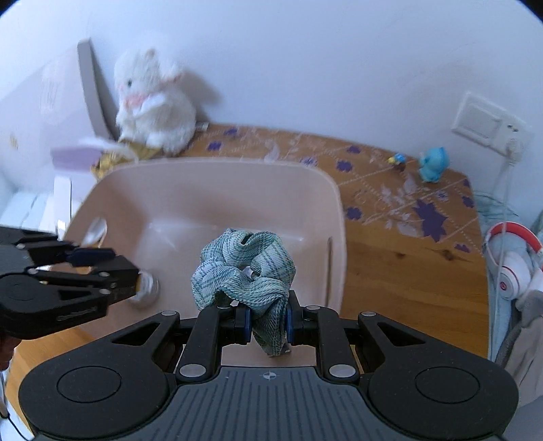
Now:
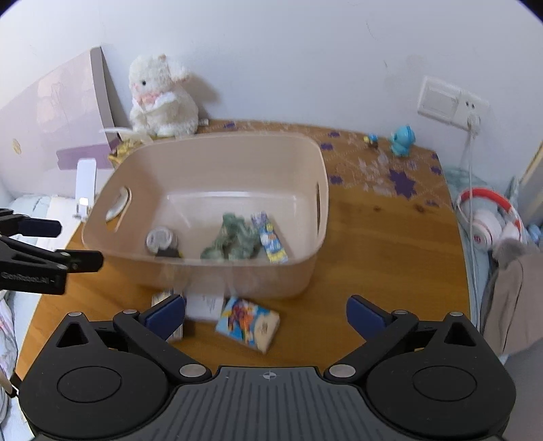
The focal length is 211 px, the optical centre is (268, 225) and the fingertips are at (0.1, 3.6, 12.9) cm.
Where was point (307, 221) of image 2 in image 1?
[316, 274]
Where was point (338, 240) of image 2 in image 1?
[352, 296]
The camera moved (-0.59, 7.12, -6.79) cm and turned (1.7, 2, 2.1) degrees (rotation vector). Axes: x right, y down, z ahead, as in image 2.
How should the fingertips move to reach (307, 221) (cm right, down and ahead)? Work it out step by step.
Match in image 1: (316, 274)
Lens distortion: small
Corrected for the turn = (316, 274) rotated by (-1.7, -2, -2.1) degrees = (311, 279)
Disparity in y = 279 - 221 = 58 px
Pixels from centre = 279 - 225 = 54 px
Depth = (focal length * move down - pixels from centre * move ahead) / disparity = (211 * 7.12 - 54 * (-6.79)) / 58 = (1502.32 - (-366.66)) / 58 = 1868.98 / 58 = 32.2 cm
Right of the camera = (x - centre x) * depth / focal length = (307 - 268) * 32.2 / 211 = 6.0 cm
Down from the camera = (y - centre y) * depth / focal length = (221 - 225) * 32.2 / 211 = -0.6 cm
Offset = (right, down, depth) - fingertips = (6.0, -0.6, 32.2) - (0.1, 3.6, 12.9) = (5.9, -4.2, 19.3) cm
Between the fingers? no
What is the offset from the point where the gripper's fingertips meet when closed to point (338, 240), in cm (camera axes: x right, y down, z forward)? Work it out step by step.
Match in image 1: (352, 296)
Lens distortion: too large to triangulate
Estimated depth: about 30.2 cm
Right of the camera: about 10.4 cm
Down from the camera: about 2.2 cm
Offset = (right, down, depth) - fingertips = (10.4, 2.2, 30.2) - (0.1, 3.6, 12.9) = (10.3, -1.4, 17.3) cm
Between the fingers? no
